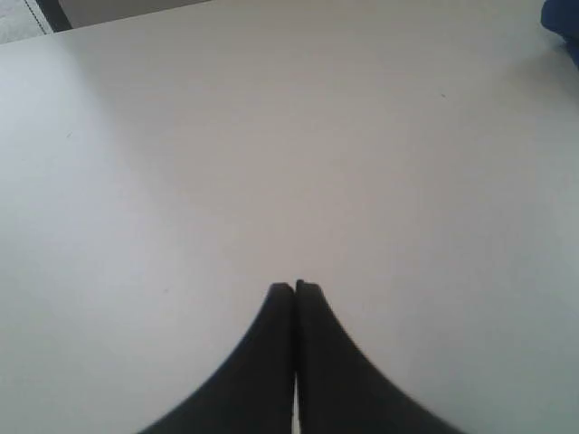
Q: What is the depth gap between the gripper fingertips and the blue towel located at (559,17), along the approach direction only? (Unit: cm)
A: ~31.1 centimeters.
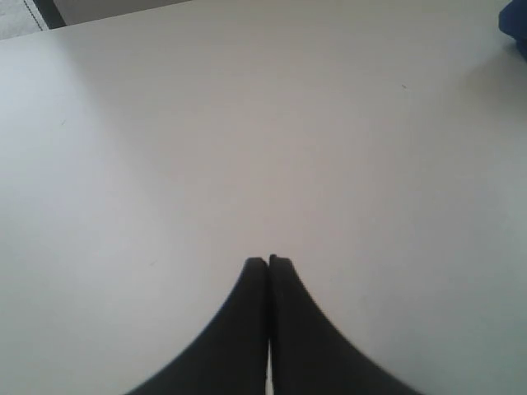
Q: What is the depth gap between the gripper fingertips and the blue towel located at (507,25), along the approach direction only? (Unit: cm)
A: ~31.9 centimeters.
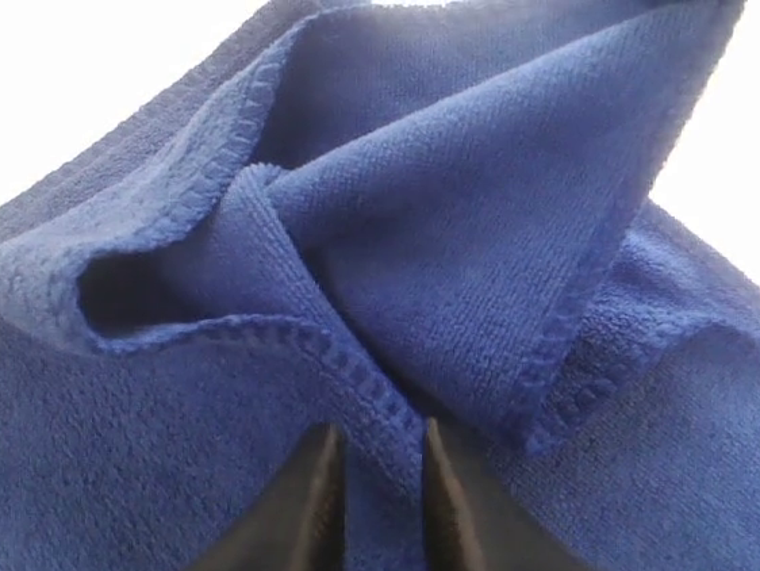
Q: What is the depth gap between the gripper fingertips and the blue towel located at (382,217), along the approach direction only? (Unit: cm)
A: ~3.5 centimeters.
